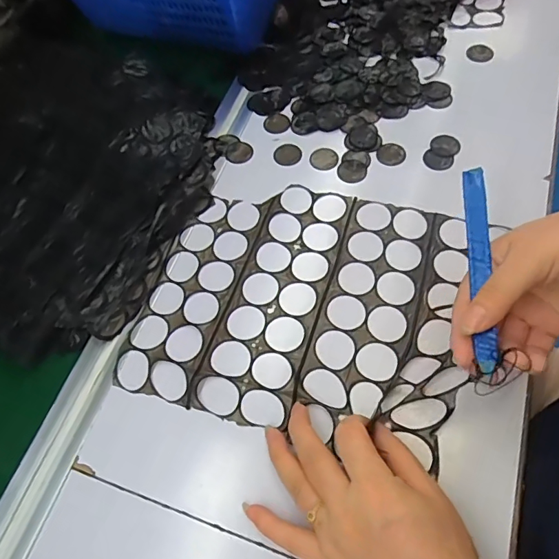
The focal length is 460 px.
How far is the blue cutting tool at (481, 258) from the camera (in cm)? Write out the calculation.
Edges: (472, 169), (488, 375)
True span across the view ≈ 13.6 cm
Span in the image = √((488 - 472)² + (375 - 169)²) = 207 px
Depth = focal length · true span / span in the image = 460 · 13.6 / 207 = 30.2 cm
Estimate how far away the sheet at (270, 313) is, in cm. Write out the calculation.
Edges: (148, 301), (467, 382)
True span across the view ≈ 27.4 cm
Span in the image = √((467 - 148)² + (382 - 301)²) = 329 px
Depth = focal length · true span / span in the image = 460 · 27.4 / 329 = 38.3 cm
